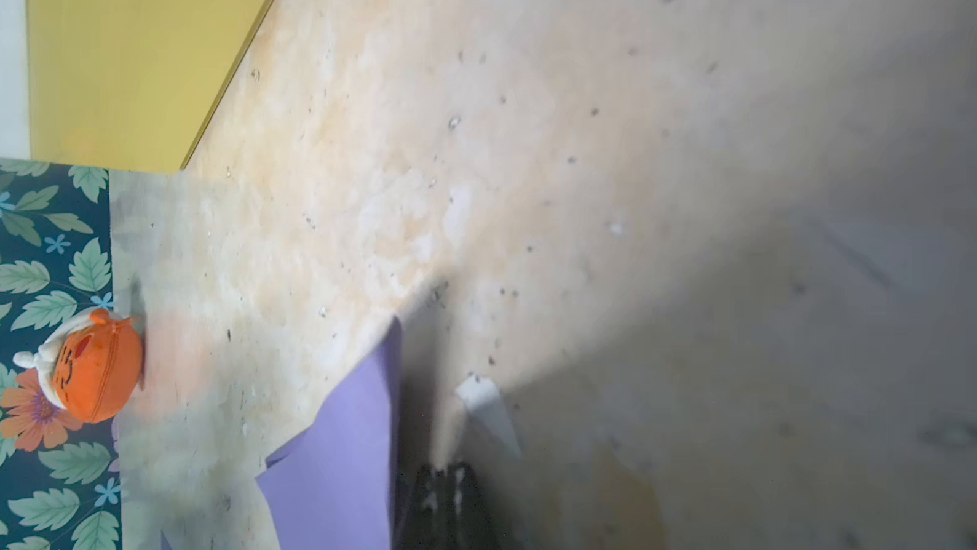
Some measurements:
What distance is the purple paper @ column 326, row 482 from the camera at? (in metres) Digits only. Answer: 0.135
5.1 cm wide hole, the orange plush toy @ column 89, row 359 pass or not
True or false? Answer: false
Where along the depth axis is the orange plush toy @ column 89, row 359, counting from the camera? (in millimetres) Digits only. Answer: 365
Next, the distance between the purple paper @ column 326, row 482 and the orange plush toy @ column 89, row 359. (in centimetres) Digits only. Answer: 35.4
